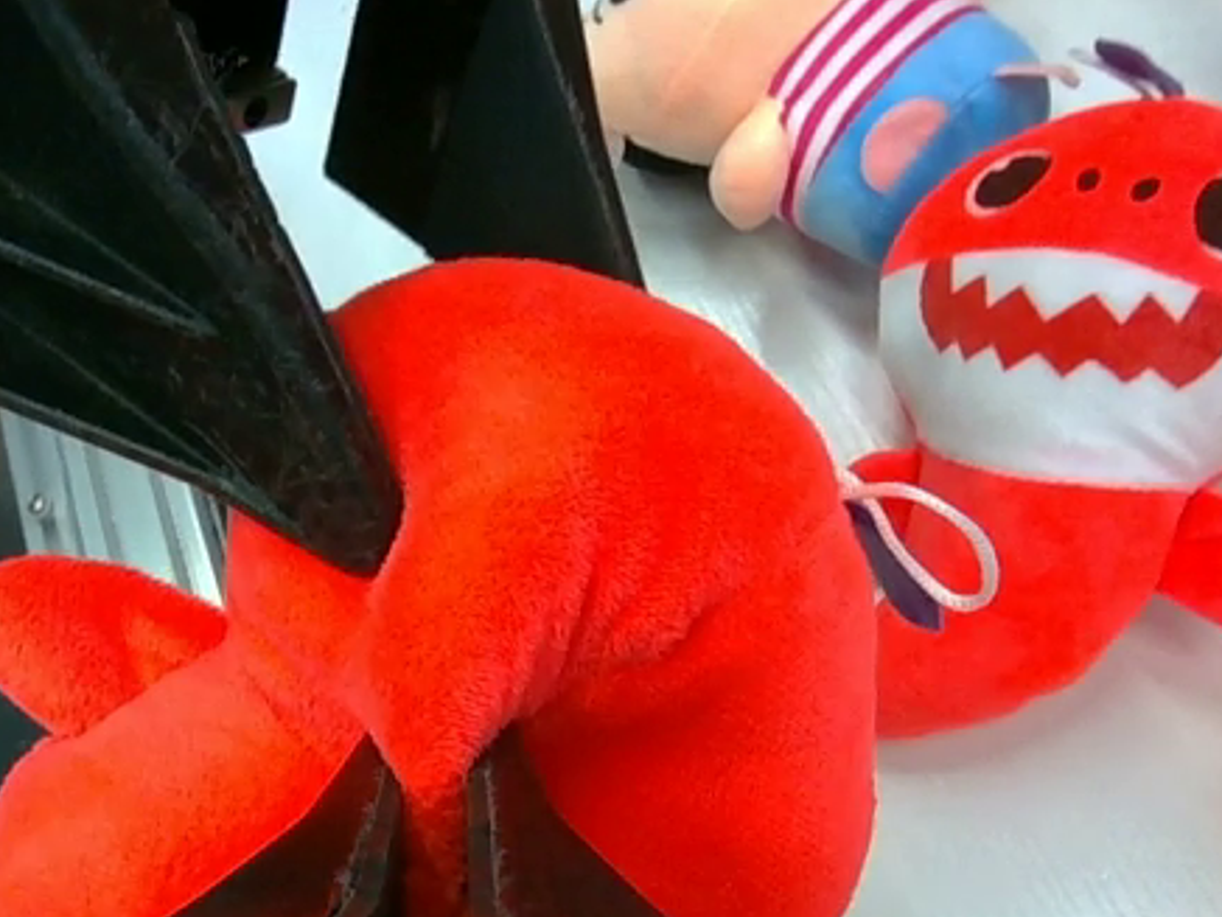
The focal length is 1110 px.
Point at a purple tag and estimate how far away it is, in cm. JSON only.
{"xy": [912, 601], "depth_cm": 32.0}
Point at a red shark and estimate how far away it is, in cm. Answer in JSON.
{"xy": [1116, 301], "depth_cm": 27.8}
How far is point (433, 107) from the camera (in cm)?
18.9
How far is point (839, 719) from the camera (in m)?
0.160
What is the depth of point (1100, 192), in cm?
28.2
